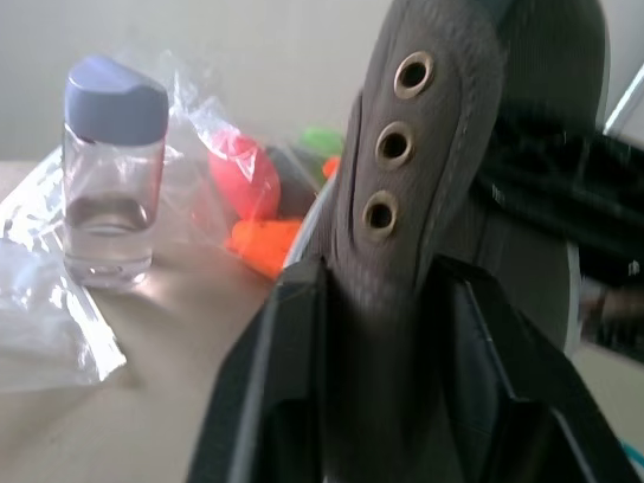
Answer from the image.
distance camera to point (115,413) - 259 millimeters
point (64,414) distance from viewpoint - 251 millimeters
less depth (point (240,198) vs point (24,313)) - point (24,313)
